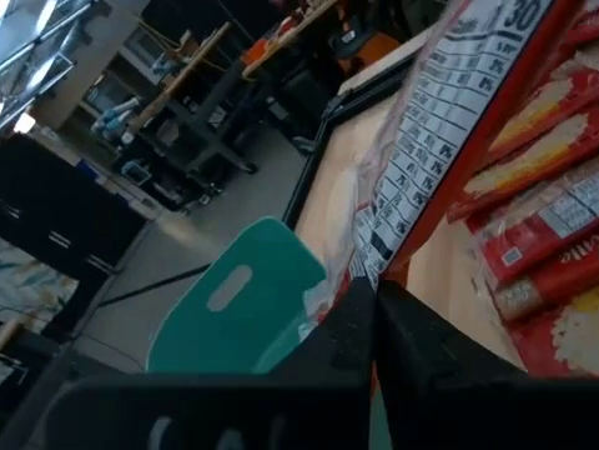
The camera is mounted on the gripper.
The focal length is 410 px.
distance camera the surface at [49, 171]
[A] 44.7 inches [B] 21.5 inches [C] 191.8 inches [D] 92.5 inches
C
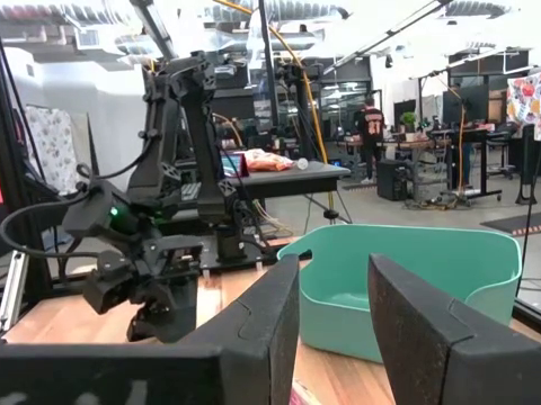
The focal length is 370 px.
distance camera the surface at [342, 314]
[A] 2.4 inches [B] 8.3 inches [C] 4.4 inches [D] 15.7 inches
D
